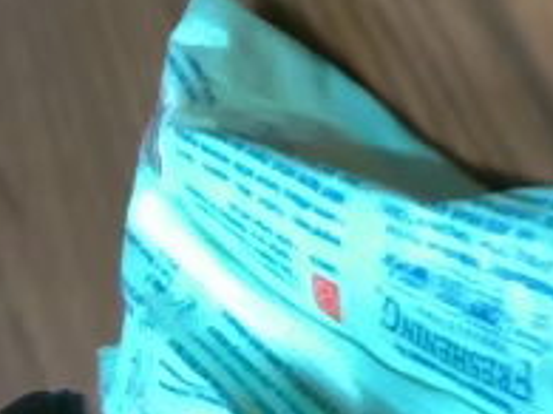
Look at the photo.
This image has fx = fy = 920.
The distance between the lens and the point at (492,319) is 104 millimetres.
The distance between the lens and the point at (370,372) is 122 millimetres.
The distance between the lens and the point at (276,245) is 134 millimetres.
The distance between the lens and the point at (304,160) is 131 millimetres.
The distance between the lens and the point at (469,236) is 105 millimetres.
